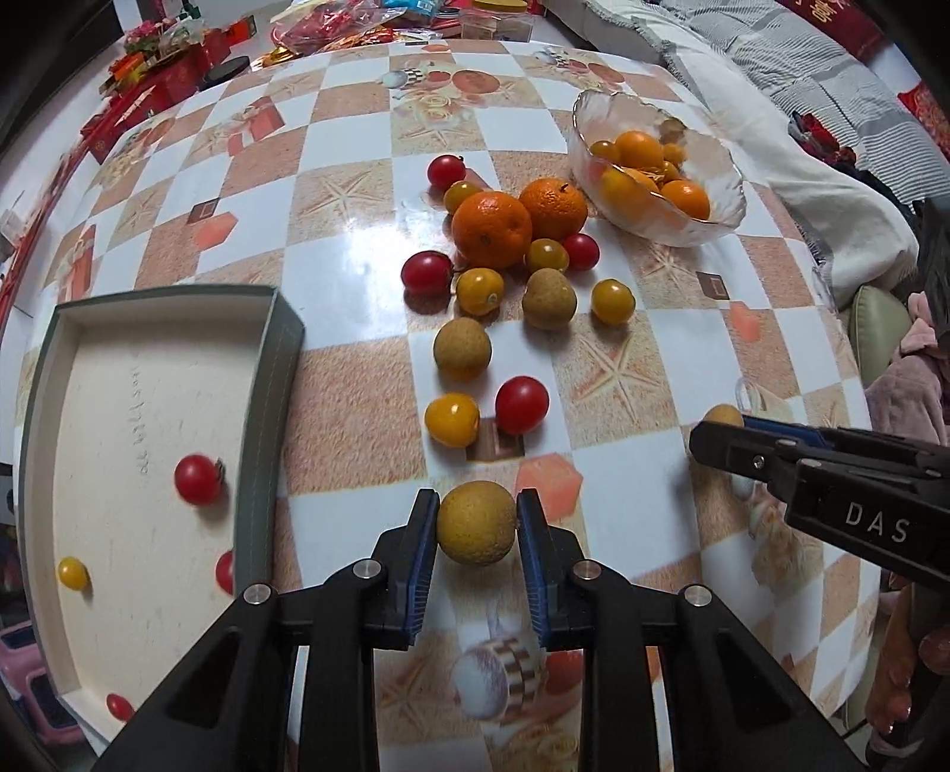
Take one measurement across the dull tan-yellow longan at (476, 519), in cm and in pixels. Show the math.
True size ≈ 2.7 cm
Endpoints: (476, 480), (476, 566)
Apparent size = 566 − 480 = 86 px
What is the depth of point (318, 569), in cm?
13.6
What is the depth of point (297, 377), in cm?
15.5
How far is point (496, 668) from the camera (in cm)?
13.3
